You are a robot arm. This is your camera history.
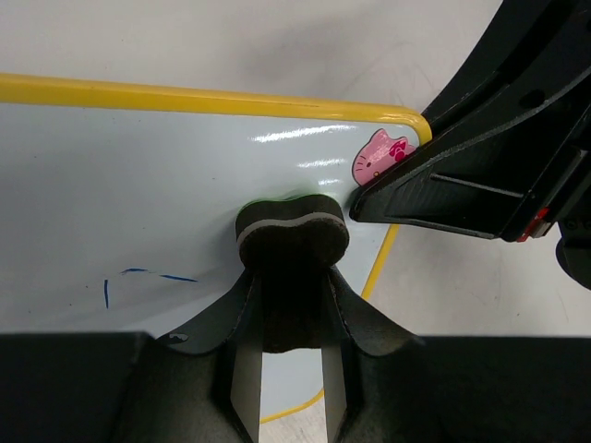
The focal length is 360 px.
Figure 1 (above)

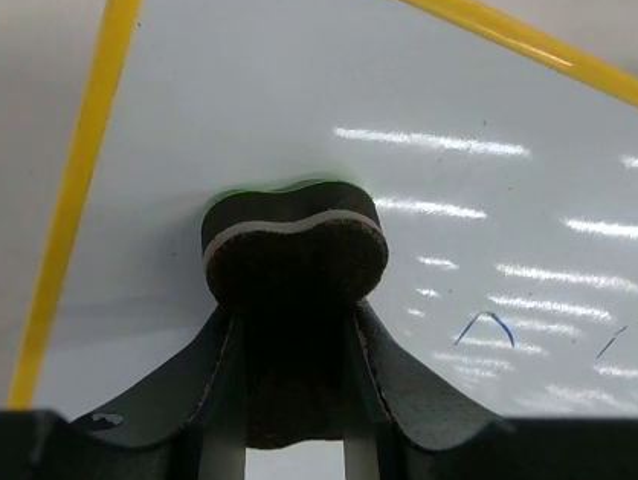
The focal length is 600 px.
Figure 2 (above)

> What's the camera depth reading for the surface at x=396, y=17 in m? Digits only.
0.115
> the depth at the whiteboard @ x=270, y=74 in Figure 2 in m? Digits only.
0.115
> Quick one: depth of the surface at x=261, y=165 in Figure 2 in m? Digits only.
0.126
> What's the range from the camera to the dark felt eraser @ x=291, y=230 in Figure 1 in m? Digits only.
0.119
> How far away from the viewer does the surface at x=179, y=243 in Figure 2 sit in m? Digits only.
0.131
